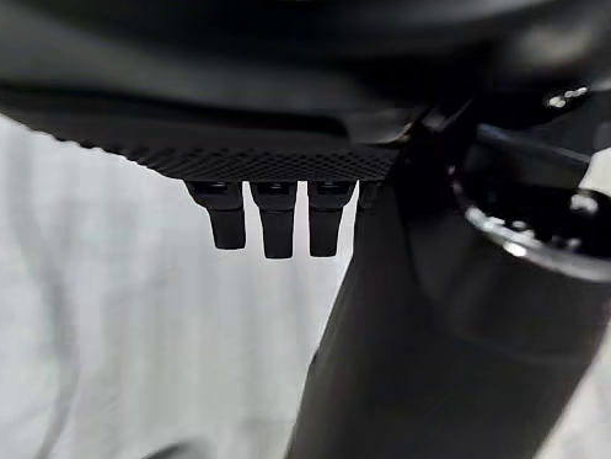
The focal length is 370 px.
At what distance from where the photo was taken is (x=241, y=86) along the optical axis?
5.1 cm

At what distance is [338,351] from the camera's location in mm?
71

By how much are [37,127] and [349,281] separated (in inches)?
2.36

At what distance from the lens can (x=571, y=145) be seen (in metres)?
0.05

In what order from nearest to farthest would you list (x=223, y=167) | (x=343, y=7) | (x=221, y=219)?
(x=343, y=7)
(x=223, y=167)
(x=221, y=219)

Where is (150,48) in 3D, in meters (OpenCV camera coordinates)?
(-0.019, -0.022, 0.046)

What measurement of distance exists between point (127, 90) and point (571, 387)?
0.08 m

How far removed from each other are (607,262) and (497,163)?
0.02 m

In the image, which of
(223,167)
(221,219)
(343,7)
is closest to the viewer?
(343,7)

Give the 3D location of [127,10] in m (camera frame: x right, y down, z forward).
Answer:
(-0.020, -0.025, 0.043)

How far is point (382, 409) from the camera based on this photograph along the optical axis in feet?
0.21

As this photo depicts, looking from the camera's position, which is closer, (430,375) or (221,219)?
(430,375)

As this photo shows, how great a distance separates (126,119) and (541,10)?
2.35 inches

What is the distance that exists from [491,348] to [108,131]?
0.223 ft

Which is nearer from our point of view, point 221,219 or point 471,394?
point 471,394

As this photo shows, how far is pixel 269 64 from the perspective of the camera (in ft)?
0.16

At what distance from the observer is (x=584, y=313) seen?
48 millimetres

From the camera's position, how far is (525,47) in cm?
4.9

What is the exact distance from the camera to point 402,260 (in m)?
0.06

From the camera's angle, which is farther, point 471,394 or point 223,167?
point 223,167

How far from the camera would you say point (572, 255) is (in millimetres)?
47

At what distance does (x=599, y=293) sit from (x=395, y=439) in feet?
0.14

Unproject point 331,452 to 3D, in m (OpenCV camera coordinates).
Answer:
(0.005, 0.046, 0.079)
